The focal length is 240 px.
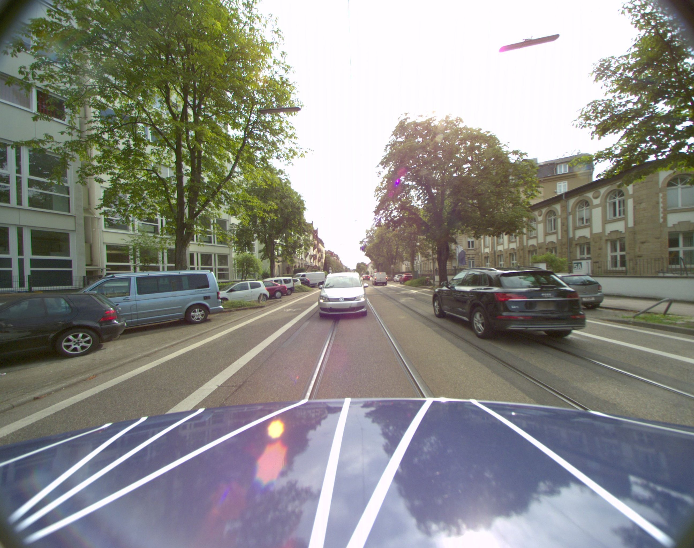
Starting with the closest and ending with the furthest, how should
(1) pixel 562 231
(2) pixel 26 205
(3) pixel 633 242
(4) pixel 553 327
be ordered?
1. (4) pixel 553 327
2. (2) pixel 26 205
3. (3) pixel 633 242
4. (1) pixel 562 231

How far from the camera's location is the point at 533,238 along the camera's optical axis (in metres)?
25.3

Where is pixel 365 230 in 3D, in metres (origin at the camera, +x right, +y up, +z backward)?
(4.95, 13.33, -70.91)

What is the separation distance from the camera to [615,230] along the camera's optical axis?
688 inches

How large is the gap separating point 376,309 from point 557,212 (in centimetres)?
2208

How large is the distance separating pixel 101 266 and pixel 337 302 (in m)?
17.7

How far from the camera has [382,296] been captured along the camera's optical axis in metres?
17.8

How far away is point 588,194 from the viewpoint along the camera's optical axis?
1927cm

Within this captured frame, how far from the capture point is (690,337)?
566 centimetres

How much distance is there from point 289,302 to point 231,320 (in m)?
7.03

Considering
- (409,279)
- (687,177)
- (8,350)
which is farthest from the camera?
(409,279)

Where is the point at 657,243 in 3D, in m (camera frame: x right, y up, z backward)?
(19.38, 2.05, -15.30)

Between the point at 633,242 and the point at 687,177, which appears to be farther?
the point at 633,242

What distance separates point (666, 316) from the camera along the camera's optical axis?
7.78 meters

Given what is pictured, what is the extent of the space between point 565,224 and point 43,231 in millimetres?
34916

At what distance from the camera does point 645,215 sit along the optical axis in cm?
1554

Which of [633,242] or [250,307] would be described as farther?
[633,242]

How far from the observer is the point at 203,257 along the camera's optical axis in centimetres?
2825

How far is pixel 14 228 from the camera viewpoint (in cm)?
1080

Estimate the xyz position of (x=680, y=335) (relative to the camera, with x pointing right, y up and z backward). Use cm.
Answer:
(794, -140, -583)

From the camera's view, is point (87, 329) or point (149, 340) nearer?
point (87, 329)

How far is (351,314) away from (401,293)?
1303 centimetres

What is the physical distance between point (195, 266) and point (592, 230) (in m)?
34.0
